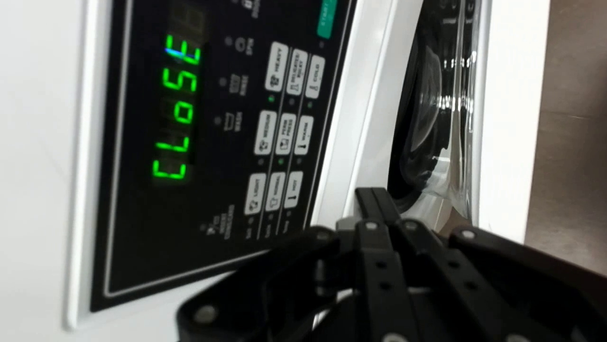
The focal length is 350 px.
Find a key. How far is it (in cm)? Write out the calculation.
Position in the image: (284, 133)
Edge pixels: (282, 155), (289, 113)
Span in pixels = sqrt((289 - 282)^2 + (155 - 113)^2) = 43 px
Actual span: about 2.4 cm
Distance = focal length * actual span / span in pixels = 350 * 2.4 / 43 = 19.5 cm
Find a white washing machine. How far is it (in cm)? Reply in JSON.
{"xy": [45, 143], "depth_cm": 11.6}
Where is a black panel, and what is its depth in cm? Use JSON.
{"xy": [147, 246], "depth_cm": 15.4}
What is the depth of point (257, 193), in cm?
19.5
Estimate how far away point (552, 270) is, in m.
0.101
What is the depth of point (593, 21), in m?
0.810
